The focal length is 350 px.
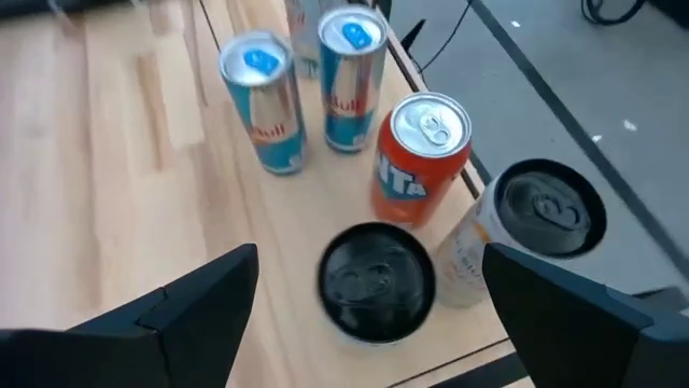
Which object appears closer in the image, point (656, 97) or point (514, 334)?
point (514, 334)

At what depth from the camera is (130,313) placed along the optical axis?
0.208ft

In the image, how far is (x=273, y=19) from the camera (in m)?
0.52

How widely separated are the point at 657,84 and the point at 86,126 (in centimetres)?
211.6

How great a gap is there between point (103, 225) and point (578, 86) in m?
1.85

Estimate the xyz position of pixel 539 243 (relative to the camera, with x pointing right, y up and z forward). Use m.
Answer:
(0.096, -0.023, 0.167)

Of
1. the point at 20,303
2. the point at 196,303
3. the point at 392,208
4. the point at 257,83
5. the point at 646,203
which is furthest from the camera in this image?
the point at 646,203

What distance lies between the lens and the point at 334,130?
0.34 m

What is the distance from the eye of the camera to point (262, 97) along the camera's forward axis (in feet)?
0.81

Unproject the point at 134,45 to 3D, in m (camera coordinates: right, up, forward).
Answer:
(-0.298, 0.216, 0.500)

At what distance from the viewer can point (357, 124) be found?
0.32 m

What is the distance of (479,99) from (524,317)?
160.4cm

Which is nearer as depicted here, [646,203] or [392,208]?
[392,208]

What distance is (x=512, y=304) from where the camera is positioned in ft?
0.30

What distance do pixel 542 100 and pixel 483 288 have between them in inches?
62.47

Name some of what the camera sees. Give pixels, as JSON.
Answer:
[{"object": "dark-topped can", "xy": [377, 282]}]

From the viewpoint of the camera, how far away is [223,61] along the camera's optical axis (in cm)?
24.6

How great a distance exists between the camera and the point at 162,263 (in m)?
0.36
